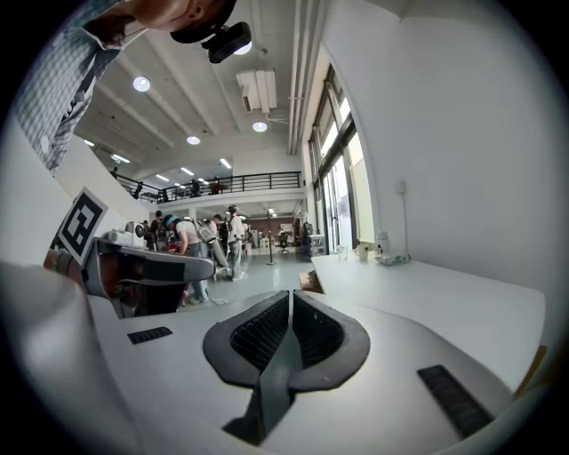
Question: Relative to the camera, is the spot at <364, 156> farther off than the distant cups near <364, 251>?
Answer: Yes.

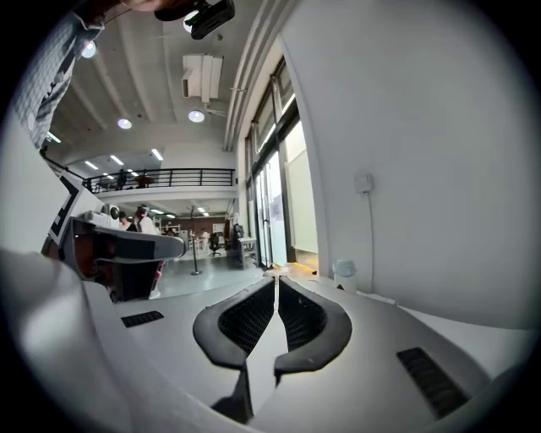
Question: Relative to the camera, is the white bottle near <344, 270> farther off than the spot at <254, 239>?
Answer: No.

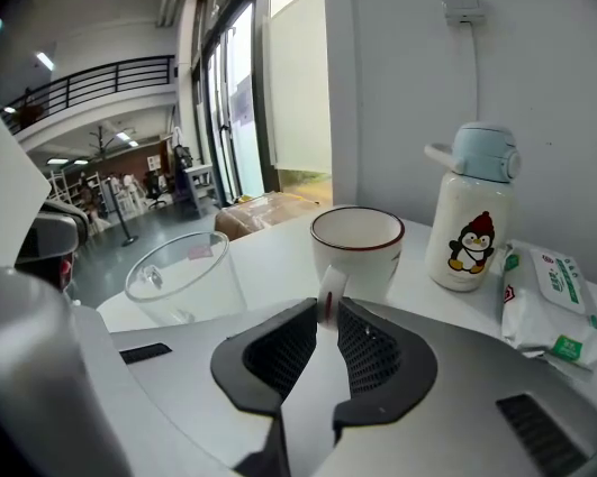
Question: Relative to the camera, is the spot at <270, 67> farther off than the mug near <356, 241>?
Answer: Yes.

